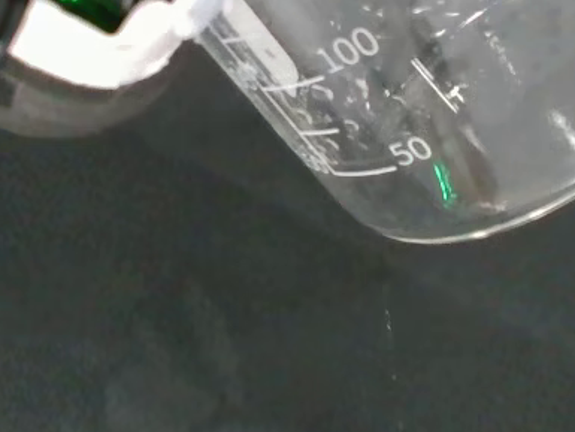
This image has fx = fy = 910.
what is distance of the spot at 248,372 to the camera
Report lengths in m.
Approximately 0.281 m.
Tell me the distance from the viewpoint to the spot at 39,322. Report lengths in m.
Maybe 0.270 m.
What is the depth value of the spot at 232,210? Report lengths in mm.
I'd say 284 mm.
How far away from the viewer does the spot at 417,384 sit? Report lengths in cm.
Roughly 29.1 cm from the viewpoint.
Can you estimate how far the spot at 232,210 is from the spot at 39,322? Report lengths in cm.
Just about 6.7 cm.
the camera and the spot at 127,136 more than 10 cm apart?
yes
